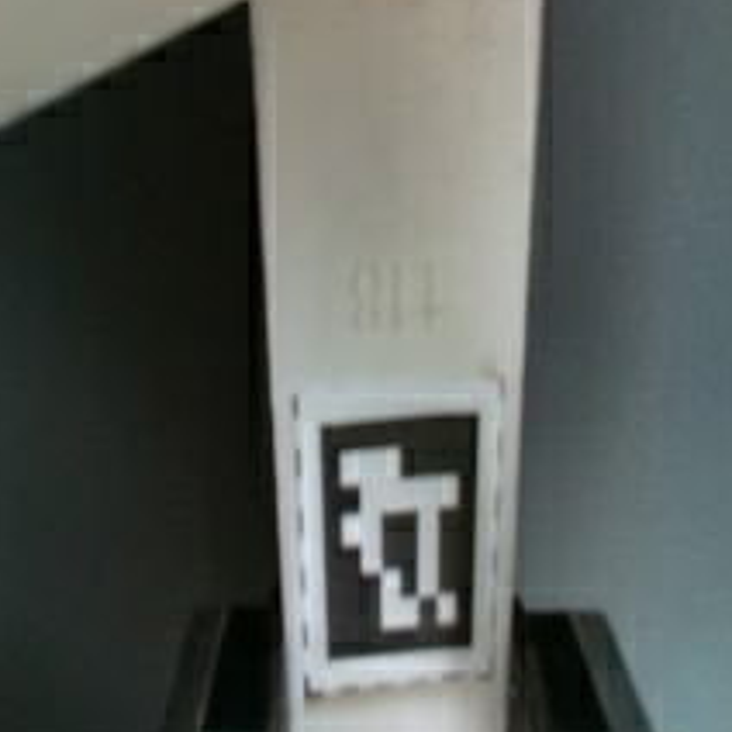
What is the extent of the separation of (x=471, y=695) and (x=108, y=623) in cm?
7.3

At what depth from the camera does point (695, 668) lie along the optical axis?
0.117 m

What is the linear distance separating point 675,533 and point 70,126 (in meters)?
0.118

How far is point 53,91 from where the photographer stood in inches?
3.38

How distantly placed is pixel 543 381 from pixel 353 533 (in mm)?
50

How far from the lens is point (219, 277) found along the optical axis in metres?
0.094

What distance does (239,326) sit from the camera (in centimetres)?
9.6

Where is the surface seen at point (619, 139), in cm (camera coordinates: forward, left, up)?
(9.3, -4.3, 2.2)

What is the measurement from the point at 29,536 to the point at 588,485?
0.349 ft

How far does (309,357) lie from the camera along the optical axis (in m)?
0.061

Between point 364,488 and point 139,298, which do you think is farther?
point 139,298

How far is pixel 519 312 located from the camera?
61 mm

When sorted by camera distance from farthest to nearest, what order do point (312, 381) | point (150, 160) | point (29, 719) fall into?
point (29, 719), point (150, 160), point (312, 381)

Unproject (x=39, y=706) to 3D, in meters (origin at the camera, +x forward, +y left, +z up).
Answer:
(0.110, 0.065, -0.038)

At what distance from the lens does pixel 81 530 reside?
102 mm

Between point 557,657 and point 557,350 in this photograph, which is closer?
point 557,657

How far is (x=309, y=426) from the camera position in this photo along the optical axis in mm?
63

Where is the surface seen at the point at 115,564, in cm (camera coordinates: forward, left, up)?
(10.4, 4.8, -2.1)

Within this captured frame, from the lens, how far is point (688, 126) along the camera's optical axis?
9.3 cm

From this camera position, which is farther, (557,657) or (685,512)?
(685,512)

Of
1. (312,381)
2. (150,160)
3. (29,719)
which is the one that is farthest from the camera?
(29,719)

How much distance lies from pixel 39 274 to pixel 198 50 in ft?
0.115

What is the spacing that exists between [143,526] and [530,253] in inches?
3.01
